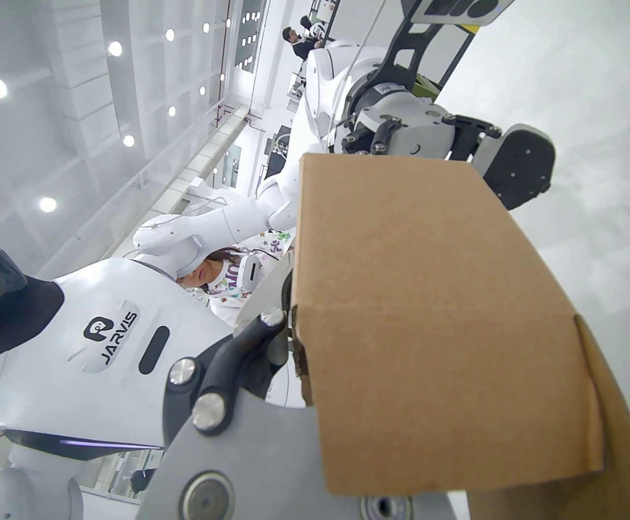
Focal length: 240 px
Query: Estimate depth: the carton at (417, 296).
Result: approximately 60 mm
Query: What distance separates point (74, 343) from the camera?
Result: approximately 273 mm
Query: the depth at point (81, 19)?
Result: approximately 2948 mm
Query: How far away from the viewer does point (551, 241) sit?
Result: approximately 224 mm
